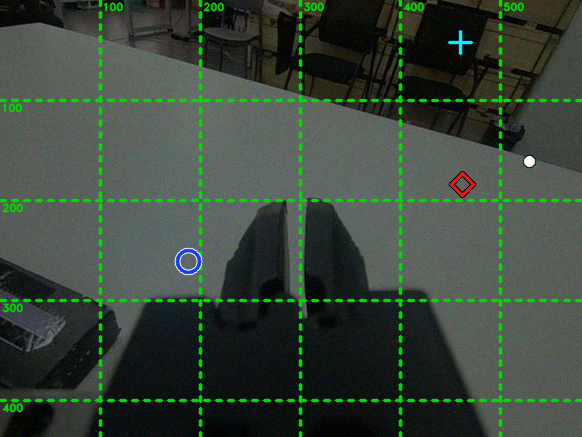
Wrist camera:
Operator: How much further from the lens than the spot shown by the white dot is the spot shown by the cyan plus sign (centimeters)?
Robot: 181 cm
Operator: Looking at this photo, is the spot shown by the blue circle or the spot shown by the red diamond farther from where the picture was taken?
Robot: the spot shown by the red diamond
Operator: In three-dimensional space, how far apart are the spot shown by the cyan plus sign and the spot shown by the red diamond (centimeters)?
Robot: 250 cm
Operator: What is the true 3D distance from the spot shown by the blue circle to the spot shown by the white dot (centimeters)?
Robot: 60 cm
